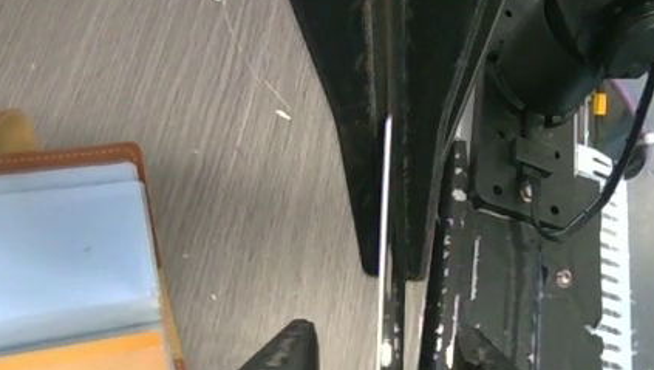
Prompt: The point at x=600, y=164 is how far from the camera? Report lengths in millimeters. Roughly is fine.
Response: Around 431 millimeters.

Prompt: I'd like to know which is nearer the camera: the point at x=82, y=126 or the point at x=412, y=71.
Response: The point at x=412, y=71.

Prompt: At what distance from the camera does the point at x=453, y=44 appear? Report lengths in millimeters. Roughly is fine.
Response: Around 113 millimeters.

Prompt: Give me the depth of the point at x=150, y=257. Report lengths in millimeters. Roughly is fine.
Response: Around 296 millimeters.

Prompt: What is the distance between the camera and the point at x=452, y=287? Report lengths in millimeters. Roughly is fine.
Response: Around 358 millimeters.

